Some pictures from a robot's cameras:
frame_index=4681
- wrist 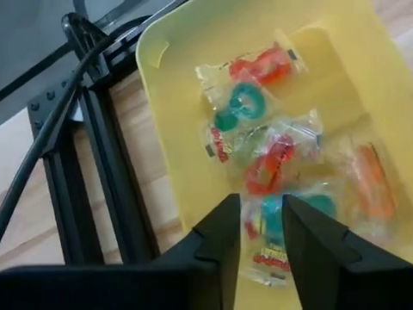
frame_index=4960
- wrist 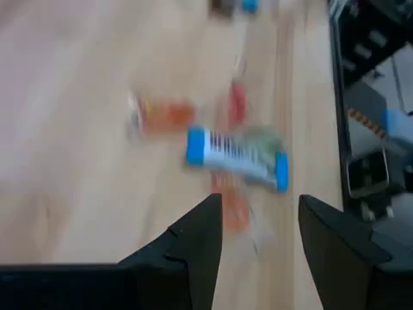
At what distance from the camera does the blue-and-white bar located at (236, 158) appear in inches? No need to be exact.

Relative to the camera, the blue-and-white bar located at (236, 158) sits at a depth of 9 inches.

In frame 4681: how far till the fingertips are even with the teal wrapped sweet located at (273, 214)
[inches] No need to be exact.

The forward distance from the fingertips along the gripper's axis to the teal wrapped sweet located at (273, 214) is 2 inches.

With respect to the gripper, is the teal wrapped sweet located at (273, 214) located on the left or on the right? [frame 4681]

To center on the teal wrapped sweet located at (273, 214), the arm must translate right.

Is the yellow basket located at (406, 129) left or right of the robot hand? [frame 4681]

Relative to my fingers, the yellow basket located at (406, 129) is on my right.

